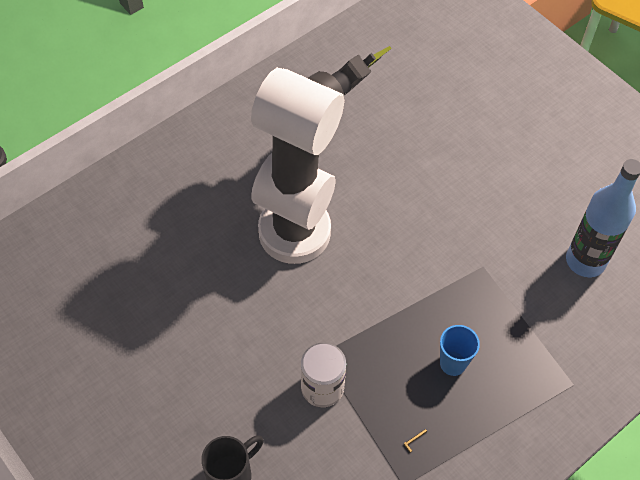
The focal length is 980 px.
**The cup located at (458, 348) — depth, in feet? Digits only.**
5.6

**The can located at (323, 374) — depth, in feet? Digits only.**
5.2

**The mug located at (229, 458) — depth, in feet? Digits only.**
5.3

**The bottle located at (604, 223) — depth, in feet? Digits only.**
5.4

